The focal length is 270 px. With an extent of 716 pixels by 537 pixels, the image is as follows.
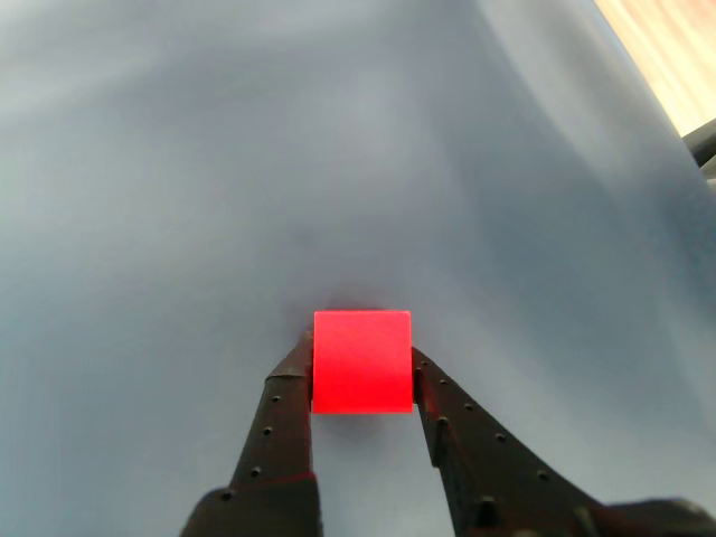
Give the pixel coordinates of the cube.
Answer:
[360, 360]

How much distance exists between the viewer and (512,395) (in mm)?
151

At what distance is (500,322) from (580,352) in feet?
0.165

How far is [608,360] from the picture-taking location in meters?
0.158

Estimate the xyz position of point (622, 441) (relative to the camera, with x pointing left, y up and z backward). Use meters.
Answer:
(-0.154, -0.098, -0.153)

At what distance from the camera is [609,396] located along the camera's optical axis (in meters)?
0.156

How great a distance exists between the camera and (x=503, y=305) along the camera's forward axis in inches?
6.15

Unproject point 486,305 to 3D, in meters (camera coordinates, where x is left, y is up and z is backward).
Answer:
(-0.077, -0.021, -0.155)

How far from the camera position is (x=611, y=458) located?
0.151 m

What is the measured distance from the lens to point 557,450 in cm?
15.0

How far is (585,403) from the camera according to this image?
0.507 feet

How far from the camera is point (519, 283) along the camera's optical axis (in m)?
0.158
